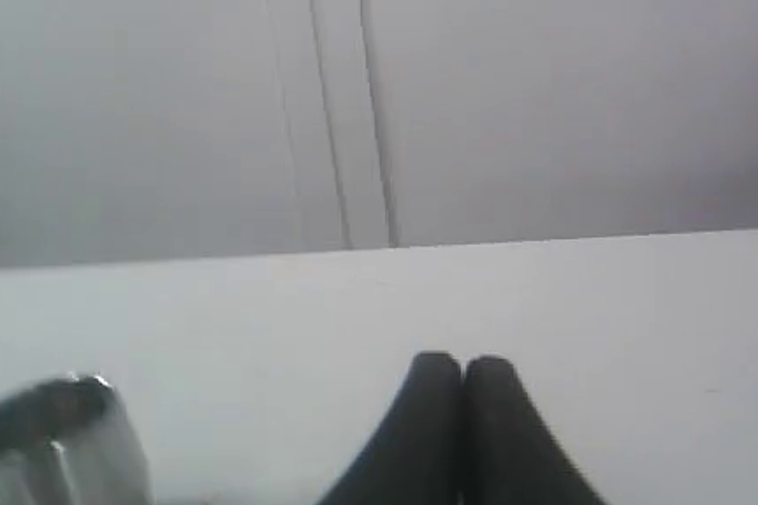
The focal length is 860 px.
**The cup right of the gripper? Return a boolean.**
False

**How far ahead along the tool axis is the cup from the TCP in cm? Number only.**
22.7

